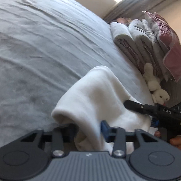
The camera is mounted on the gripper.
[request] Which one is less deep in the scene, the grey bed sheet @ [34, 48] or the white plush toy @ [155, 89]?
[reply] That would be the grey bed sheet.
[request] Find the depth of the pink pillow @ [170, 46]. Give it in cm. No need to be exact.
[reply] Its depth is about 47 cm.
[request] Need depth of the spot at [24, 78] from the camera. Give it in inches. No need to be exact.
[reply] Looks like 5 in.
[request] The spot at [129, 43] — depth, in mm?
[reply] Roughly 665 mm from the viewpoint.
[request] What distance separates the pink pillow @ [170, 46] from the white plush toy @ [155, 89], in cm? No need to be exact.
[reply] I'd say 32 cm.
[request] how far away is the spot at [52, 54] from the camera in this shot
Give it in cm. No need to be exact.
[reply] Its depth is about 20 cm.
